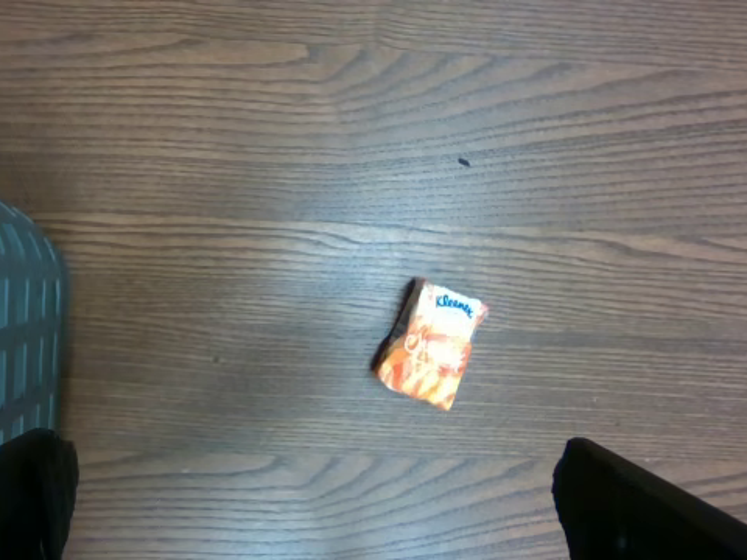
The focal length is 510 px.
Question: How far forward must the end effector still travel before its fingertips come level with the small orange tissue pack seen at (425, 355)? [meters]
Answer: 0.200

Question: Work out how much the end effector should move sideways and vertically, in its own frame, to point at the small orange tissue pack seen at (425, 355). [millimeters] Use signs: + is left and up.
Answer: (-73, -113)

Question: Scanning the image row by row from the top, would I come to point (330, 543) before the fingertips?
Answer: no

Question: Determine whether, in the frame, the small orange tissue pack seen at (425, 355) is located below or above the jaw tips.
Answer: above

